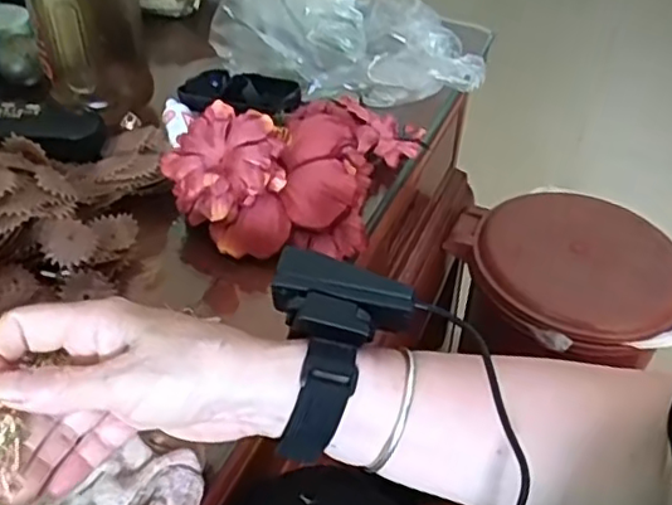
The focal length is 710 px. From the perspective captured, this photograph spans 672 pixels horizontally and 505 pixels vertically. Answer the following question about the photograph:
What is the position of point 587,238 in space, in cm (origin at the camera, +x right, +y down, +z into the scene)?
(30.5, -1.7, 85.5)

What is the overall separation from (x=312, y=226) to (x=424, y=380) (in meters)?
0.190

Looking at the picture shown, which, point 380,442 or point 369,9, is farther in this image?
point 369,9

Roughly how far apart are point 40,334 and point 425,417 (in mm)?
184

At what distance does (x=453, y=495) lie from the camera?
0.342m

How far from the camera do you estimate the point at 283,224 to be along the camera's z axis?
0.506 m

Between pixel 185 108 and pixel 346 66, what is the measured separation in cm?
14.6

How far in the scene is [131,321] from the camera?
1.076 ft

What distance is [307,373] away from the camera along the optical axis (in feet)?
1.056

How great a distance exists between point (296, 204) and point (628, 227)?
54.1 cm

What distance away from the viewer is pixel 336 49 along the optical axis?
0.634 meters

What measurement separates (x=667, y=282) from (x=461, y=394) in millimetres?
564

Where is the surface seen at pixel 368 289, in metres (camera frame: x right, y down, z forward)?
(0.015, 0.018, 0.341)

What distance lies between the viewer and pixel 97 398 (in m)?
0.316

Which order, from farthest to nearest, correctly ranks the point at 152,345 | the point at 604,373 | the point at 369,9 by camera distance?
the point at 369,9 → the point at 604,373 → the point at 152,345

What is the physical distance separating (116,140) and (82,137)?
1.65 inches

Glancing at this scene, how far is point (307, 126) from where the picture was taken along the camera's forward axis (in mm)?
540

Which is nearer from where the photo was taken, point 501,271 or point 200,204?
point 200,204

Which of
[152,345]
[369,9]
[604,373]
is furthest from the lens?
[369,9]

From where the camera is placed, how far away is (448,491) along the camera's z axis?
0.342 m

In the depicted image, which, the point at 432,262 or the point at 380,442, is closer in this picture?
the point at 380,442

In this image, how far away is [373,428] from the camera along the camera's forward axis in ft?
1.091

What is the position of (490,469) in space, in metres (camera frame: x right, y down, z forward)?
(0.072, 0.101, 0.328)
